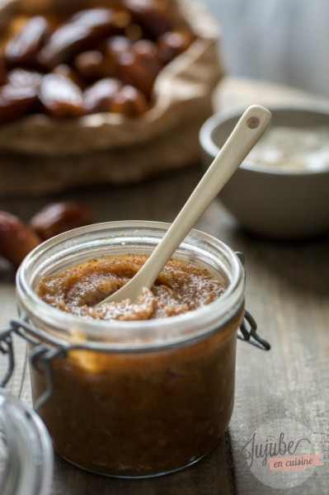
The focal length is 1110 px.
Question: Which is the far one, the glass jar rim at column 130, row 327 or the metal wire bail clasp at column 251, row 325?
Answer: the metal wire bail clasp

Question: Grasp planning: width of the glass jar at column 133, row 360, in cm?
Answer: 9.4 cm

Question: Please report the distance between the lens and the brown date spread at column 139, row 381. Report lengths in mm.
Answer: 397 mm

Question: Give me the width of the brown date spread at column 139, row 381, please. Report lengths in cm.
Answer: 8.0 cm

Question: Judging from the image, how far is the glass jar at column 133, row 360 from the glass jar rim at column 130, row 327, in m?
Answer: 0.013 m

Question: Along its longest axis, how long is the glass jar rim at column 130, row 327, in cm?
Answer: 8.2 cm

